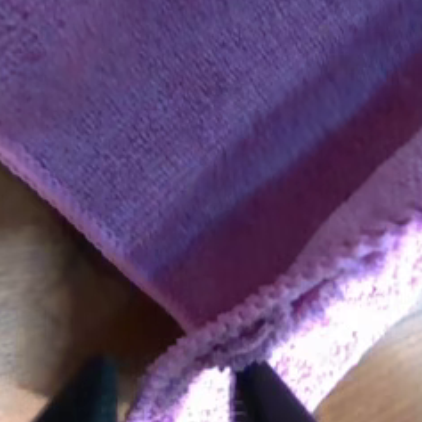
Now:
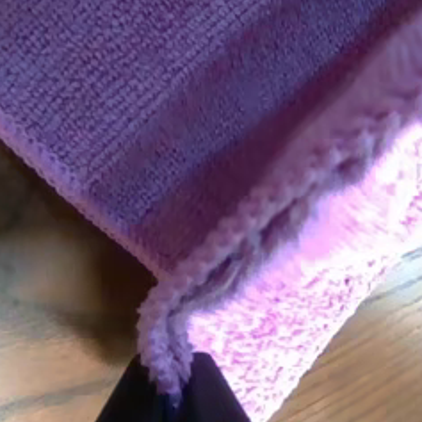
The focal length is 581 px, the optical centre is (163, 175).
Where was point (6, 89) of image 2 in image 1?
[63, 166]
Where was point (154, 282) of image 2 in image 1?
[181, 332]
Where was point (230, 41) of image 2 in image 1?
[256, 118]
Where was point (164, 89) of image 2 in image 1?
[198, 162]
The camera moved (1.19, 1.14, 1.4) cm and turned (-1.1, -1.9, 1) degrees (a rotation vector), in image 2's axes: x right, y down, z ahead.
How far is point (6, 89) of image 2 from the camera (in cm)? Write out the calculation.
Same point in image 1: (63, 166)
Lens distortion: small
Without the rotation = (63, 166) rotated by (1.1, 1.9, -1) degrees = (82, 156)
Parallax in x = 82 - 6 = 76 px
Pixels from centre = 82 - 163 = -81 px
Depth = (focal length · move right - pixels from centre · move ahead) / parallax = (581 · 1.19 - (-81) · 1.4) / 76 = (691.39 - (-113.4)) / 76 = 804.79 / 76 = 10.6 cm
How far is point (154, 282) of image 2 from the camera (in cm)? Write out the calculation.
Same point in image 1: (181, 332)
Lens distortion: small
Without the rotation = (181, 332) rotated by (1.1, 1.9, -1) degrees = (203, 320)
Parallax in x = 203 - 154 = 49 px
Pixels from centre = 203 - 163 = 40 px
Depth = (focal length · move right - pixels from centre · move ahead) / parallax = (581 · 1.19 - 40 · 1.4) / 49 = (691.39 - 56) / 49 = 635.39 / 49 = 13.0 cm
